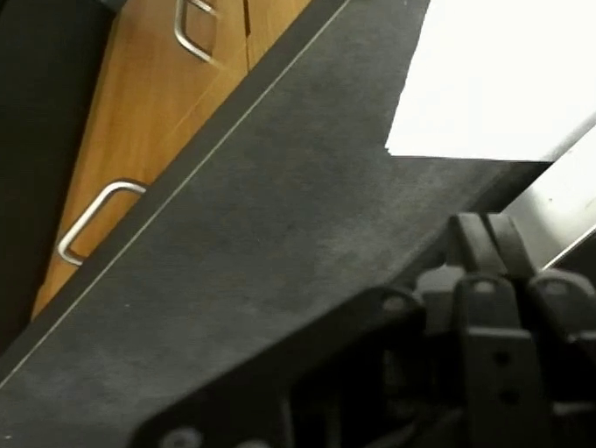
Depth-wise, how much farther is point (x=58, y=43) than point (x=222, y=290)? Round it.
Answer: 22 in
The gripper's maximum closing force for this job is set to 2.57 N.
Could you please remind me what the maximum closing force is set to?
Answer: 2.57 N
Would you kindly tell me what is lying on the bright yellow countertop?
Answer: The countertop is actually dark grey, and a white sheet-like item is on it.
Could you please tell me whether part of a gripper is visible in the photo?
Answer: Yes, part of a gripper is visible.
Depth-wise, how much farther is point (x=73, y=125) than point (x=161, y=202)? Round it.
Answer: 20 in
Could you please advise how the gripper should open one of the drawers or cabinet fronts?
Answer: Grip the handle and pull gently.
